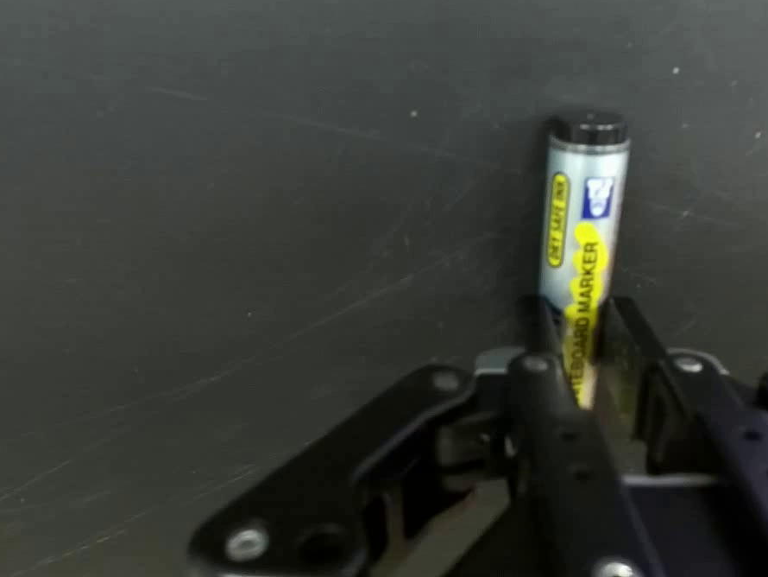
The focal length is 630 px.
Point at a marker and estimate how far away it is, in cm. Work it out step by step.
Location: (590, 143)
Edges: (542, 252), (612, 261)
Span in the image = sqrt((612 - 542)^2 + (261 - 252)^2) = 71 px
Physical span ≈ 1.8 cm
Distance = focal length * physical span / span in the image = 630 * 1.8 / 71 = 16.0 cm
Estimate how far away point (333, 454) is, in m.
0.10
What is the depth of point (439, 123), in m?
0.16
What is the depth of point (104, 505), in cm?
20.5
